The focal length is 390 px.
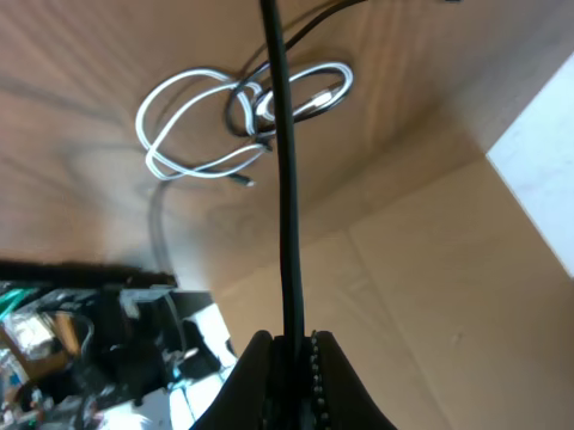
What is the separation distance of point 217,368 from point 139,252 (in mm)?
2795

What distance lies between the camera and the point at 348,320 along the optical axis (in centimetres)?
97.6

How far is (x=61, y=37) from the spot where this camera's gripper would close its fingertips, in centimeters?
19.4

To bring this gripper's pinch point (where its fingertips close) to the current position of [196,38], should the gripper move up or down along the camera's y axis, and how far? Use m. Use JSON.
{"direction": "up", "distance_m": 0.139}

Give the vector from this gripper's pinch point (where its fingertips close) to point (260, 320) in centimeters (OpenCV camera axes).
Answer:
(-7.1, 24.5, 93.1)

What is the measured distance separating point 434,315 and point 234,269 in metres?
0.494

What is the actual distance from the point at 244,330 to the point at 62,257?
26.39 inches

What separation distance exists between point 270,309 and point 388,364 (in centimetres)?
32.2

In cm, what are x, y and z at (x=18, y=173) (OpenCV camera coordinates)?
(-18.7, -2.9, 27.2)

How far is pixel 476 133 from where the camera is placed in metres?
0.747

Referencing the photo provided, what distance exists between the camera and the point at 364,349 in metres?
0.953

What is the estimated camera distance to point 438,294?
37.08 inches

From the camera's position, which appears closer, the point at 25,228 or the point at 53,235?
the point at 25,228

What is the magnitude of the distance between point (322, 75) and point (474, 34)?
0.173m

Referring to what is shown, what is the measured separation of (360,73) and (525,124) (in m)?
0.591

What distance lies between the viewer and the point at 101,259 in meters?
0.487

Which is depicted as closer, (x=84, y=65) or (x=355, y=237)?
(x=84, y=65)

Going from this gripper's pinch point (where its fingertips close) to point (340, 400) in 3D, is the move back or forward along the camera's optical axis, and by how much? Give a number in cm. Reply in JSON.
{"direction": "back", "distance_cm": 3.4}

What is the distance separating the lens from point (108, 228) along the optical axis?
0.415m

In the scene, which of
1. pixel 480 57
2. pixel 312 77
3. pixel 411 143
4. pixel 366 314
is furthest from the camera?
pixel 366 314

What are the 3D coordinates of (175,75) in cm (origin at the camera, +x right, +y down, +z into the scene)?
(-7.2, -9.0, 25.2)

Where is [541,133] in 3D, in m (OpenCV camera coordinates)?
(0.489, -0.158, 0.732)

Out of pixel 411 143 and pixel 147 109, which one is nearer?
pixel 147 109

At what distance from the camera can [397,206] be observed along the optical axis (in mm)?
1008

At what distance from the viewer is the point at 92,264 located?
0.487 meters

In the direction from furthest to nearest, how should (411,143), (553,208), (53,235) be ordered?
(553,208) > (411,143) > (53,235)

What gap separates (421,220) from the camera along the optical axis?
0.988m
